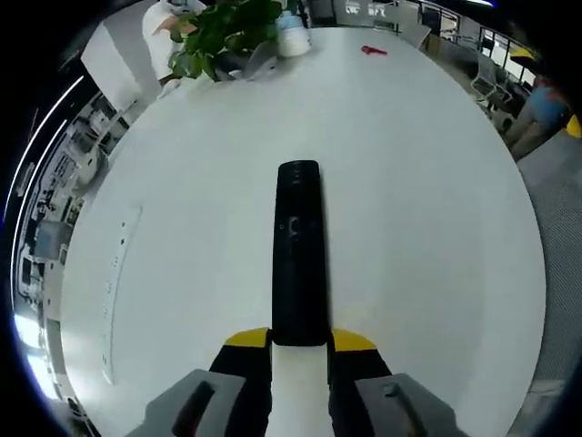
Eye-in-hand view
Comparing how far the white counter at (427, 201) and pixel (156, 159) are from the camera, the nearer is the white counter at (427, 201).
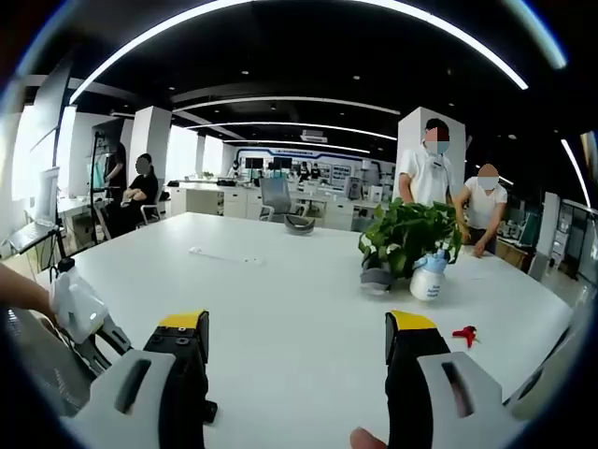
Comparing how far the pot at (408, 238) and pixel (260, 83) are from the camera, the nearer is the pot at (408, 238).
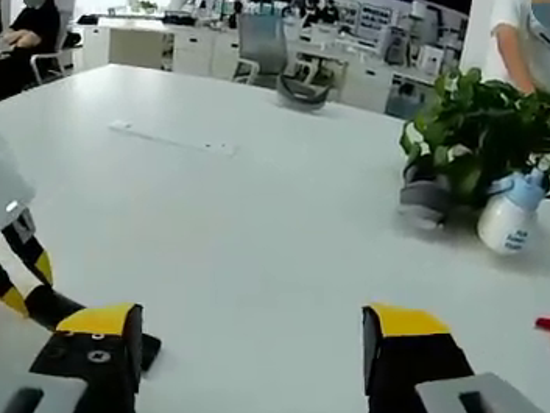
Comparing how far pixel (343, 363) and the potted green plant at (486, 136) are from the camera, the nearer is pixel (343, 363).
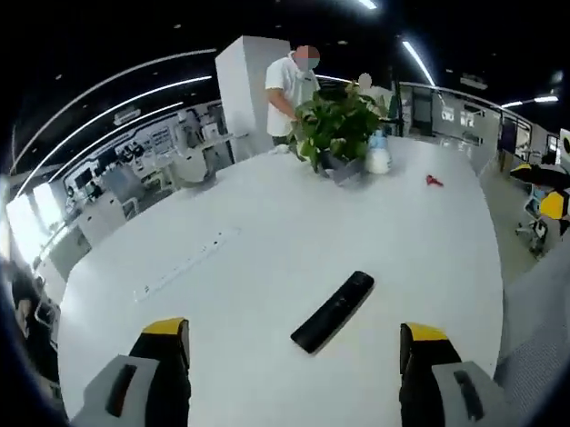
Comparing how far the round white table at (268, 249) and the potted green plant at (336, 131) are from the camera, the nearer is the round white table.
